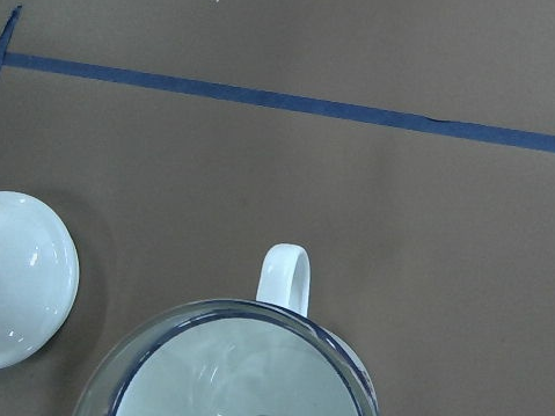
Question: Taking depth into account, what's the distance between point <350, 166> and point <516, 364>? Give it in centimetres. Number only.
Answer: 14.1

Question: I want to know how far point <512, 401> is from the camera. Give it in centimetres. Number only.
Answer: 27.1

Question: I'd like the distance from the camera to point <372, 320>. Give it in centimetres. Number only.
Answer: 29.5

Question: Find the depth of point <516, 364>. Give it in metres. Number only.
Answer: 0.274

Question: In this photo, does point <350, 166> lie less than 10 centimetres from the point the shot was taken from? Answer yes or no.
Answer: no

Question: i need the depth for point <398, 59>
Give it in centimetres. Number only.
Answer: 32.4

